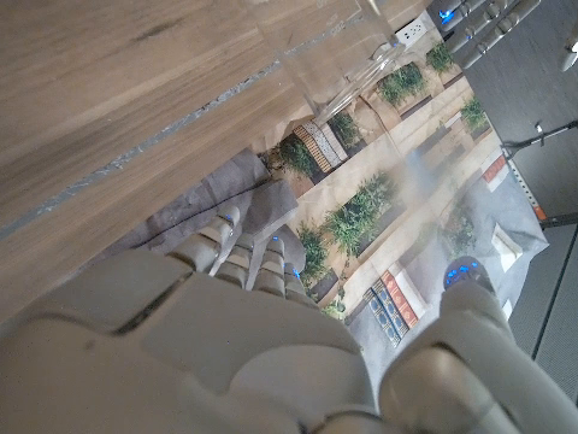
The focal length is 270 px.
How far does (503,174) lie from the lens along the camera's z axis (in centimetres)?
94.7

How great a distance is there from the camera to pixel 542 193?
74.10 inches

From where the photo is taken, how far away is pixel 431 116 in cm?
82.6

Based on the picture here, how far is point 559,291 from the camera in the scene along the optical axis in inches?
59.09

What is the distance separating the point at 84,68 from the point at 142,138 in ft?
0.324

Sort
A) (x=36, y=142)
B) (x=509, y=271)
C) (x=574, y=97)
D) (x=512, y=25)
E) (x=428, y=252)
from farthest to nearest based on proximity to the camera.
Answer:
(x=574, y=97), (x=509, y=271), (x=428, y=252), (x=512, y=25), (x=36, y=142)

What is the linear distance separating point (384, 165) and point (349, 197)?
0.147 m

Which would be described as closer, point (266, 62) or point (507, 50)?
point (266, 62)

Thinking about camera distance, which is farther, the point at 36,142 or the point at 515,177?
the point at 515,177

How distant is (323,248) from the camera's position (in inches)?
22.93

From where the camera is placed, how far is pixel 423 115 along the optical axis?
2.657 feet

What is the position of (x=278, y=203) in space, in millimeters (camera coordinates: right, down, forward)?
(-21, -26, 569)

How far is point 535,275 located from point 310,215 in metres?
1.890

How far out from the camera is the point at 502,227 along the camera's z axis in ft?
2.857

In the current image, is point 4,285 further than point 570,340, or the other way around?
point 570,340

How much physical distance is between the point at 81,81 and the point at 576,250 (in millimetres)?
2438

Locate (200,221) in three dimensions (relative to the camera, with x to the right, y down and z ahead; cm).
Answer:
(-16.5, 0.8, 50.2)

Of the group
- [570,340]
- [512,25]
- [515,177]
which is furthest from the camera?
[570,340]

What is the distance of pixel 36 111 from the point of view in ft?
0.468

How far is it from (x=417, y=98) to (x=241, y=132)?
0.627 m

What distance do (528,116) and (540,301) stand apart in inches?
41.66

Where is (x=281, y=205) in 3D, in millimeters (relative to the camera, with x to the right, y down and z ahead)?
(-16, -22, 569)

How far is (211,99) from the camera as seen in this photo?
275mm
